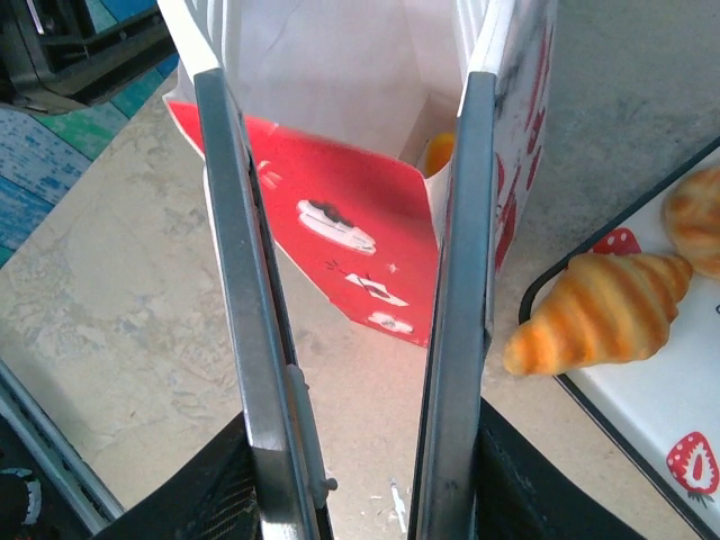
[request] Suppose a sheet of paper hides the photo's right half. Would most of the croissant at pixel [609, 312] be hidden?
[reply] yes
[request] Is the gripper's horizontal pixel coordinate larger or smaller than the croissant's, when x is measured from the left edge of the camera image?
[reply] smaller
[request] If the white strawberry-print tray at pixel [656, 405] swapped spots with whatever lies at the centre of the frame, would the white strawberry-print tray at pixel [656, 405] head left or right?
[reply] left
